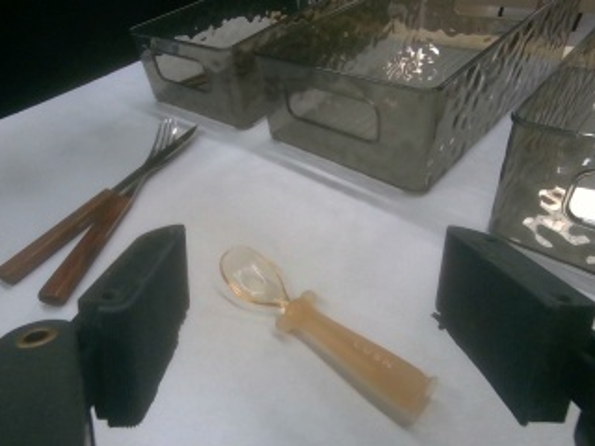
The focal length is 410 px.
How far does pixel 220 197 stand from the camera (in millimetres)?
304

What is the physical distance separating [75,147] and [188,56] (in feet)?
0.49

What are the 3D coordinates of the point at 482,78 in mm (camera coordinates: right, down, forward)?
(121, -94, 270)

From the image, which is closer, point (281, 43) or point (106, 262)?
point (106, 262)

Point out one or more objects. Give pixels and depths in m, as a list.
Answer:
- amber plastic spoon [320,329]: 0.201 m

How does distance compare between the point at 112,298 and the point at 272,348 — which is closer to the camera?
the point at 112,298

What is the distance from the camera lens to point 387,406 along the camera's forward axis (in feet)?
0.59

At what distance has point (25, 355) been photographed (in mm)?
59

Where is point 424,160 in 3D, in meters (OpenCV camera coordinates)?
(0.081, -0.040, 0.261)

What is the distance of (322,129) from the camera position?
0.998 ft

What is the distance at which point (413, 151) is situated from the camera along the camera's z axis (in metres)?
0.26

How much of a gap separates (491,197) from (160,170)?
0.26 m

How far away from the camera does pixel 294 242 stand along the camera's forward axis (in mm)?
261

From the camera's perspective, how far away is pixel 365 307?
21.9 cm

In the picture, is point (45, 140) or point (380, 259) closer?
point (380, 259)

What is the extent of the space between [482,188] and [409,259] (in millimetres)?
83

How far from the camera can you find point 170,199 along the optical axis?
1.018 feet

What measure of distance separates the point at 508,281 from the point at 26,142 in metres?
0.48
